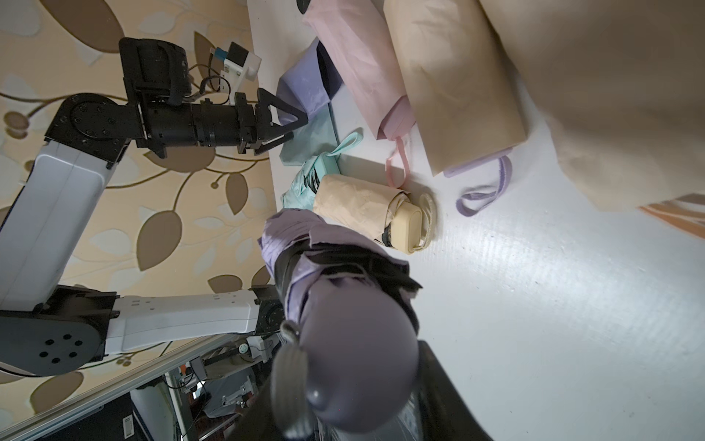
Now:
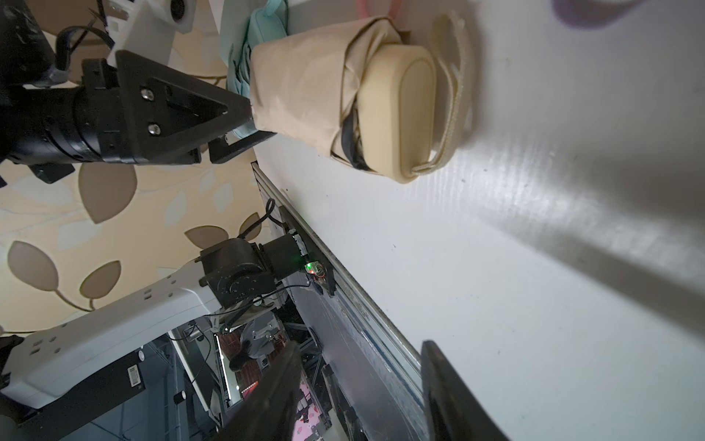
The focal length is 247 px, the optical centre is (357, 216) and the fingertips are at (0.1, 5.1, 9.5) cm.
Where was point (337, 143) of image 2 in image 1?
[379, 236]
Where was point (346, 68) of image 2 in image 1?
[388, 211]
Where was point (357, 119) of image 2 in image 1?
[389, 227]
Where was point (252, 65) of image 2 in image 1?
[322, 184]
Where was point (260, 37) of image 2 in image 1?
[325, 170]
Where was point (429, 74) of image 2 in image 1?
[419, 217]
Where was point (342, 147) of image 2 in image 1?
[381, 238]
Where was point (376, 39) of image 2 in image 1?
[400, 201]
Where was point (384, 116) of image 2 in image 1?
[402, 232]
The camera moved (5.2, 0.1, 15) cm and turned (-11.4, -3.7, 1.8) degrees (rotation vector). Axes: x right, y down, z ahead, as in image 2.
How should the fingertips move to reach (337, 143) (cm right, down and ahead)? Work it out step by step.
Same point in image 1: (379, 236)
Lens distortion: small
With the camera's turn undone = (379, 236) rotated by (11.4, 3.7, -1.8) degrees = (395, 186)
Shift in x = 395 - 337 = 58 px
Pixels from centre = 395 - 357 = 38 px
Depth = (focal length · move right - pixels from centre · move ahead) / shift = (247 · 5.2 - 38 · 15) / 58 = (1284.4 - 570) / 58 = 714.4 / 58 = 12.3 cm
Right of the camera ≈ -1.0 cm
Down from the camera ≈ -3.4 cm
From the fingertips = (right, down, depth) - fingertips = (-1.0, -3.4, 12.3) - (0.1, 5.1, 9.5) = (-1.1, -8.5, 2.8) cm
Between the fingers? no
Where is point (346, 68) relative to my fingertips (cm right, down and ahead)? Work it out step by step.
Same point in image 1: (388, 211)
Lens distortion: small, but non-square pixels can throw off triangulation
Estimated depth ≈ 10.1 cm
Right of the camera ≈ -0.4 cm
Down from the camera ≈ -5.6 cm
From the fingertips = (right, down, depth) - fingertips = (-0.4, -5.6, 10.1) - (0.1, 5.1, 9.5) = (-0.5, -10.7, 0.6) cm
Between the fingers? no
